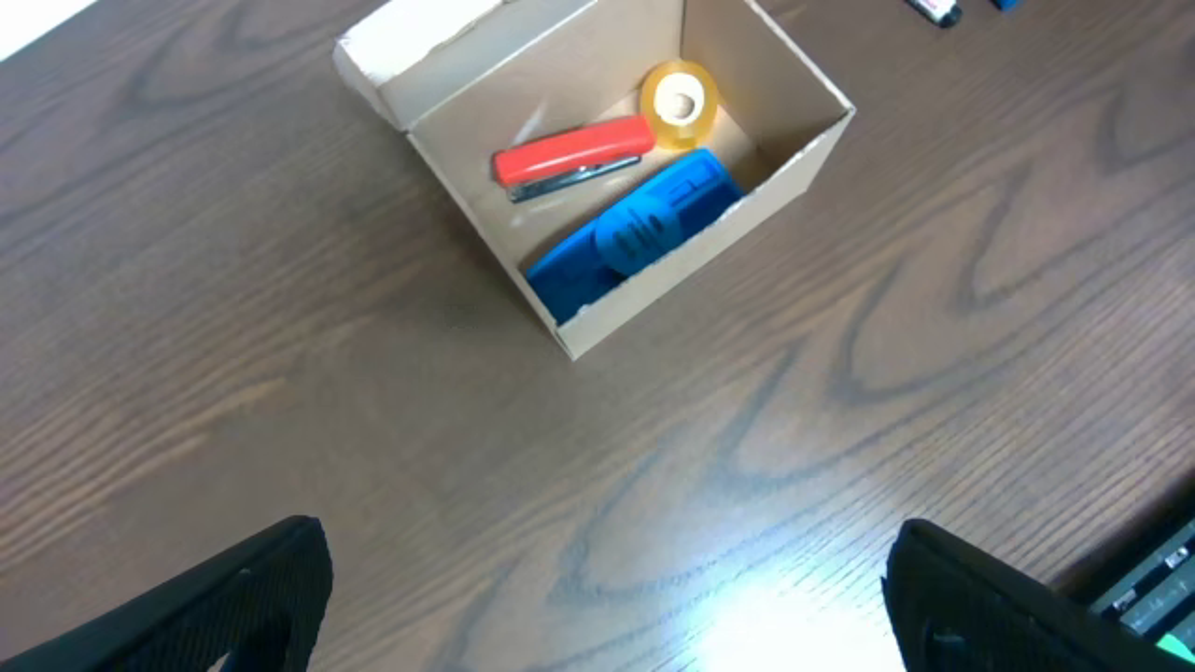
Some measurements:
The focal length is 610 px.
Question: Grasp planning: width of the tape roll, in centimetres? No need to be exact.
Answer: about 5 centimetres

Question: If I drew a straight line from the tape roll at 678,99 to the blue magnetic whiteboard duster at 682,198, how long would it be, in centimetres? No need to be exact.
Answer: about 8 centimetres

